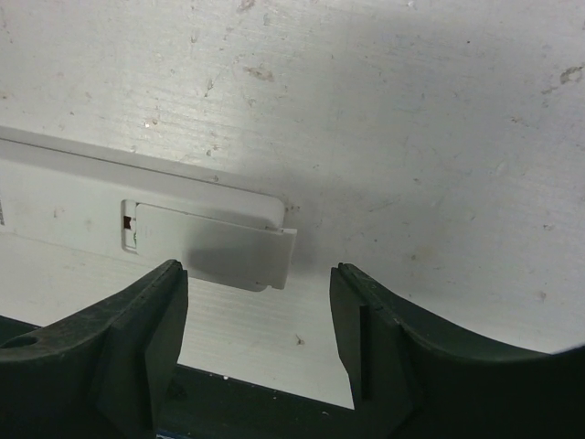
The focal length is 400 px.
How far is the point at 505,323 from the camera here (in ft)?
0.586

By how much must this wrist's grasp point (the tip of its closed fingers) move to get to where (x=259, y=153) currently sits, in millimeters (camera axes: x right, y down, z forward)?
(0, -44, 7)

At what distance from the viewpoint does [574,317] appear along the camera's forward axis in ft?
0.570

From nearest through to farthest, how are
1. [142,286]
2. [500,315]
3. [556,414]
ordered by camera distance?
[556,414], [142,286], [500,315]

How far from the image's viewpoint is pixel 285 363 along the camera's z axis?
0.203 m

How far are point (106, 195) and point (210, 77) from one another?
0.195 ft

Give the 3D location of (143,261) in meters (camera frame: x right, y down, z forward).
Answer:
(-0.061, 0.017, 0.159)

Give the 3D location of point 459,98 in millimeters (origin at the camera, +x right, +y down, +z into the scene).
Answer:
(57, -42, 141)

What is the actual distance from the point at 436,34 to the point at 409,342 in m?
0.104

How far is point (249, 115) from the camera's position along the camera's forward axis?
15.0cm

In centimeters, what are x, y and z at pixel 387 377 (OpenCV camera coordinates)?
(2.0, 3.4, 8.6)

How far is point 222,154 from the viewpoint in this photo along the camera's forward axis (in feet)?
0.517

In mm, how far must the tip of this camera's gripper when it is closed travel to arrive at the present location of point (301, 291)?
41

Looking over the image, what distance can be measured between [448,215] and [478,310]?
0.049 m

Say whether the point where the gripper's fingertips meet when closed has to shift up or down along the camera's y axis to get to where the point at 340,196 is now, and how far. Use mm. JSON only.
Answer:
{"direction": "up", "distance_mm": 27}

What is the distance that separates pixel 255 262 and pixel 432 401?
9.7cm

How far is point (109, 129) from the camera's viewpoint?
6.21 inches

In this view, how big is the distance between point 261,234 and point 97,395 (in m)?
0.088

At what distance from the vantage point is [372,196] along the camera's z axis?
0.159m

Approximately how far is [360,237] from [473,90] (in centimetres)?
6.8

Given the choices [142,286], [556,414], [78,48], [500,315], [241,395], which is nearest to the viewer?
[556,414]

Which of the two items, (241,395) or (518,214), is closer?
(518,214)

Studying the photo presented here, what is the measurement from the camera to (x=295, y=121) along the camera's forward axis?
0.489ft

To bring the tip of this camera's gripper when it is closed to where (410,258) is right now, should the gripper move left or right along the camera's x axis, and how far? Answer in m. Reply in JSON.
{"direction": "right", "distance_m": 0.062}

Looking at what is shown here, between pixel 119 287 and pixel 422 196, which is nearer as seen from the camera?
pixel 422 196

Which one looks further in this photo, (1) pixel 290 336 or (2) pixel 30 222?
(1) pixel 290 336

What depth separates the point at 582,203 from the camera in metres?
0.152
